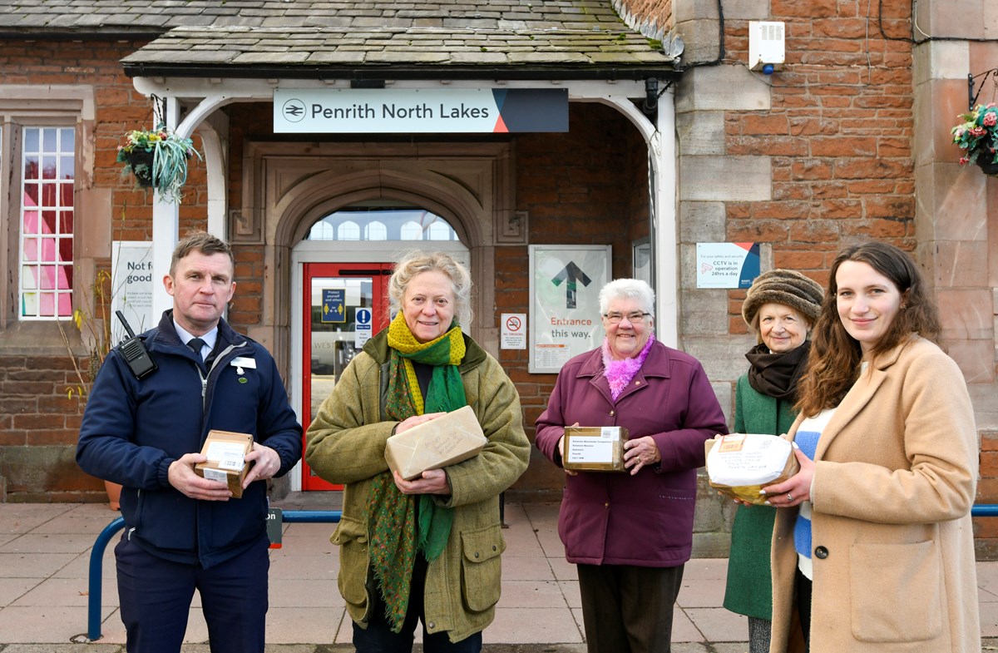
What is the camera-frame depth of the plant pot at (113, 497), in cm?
725.4
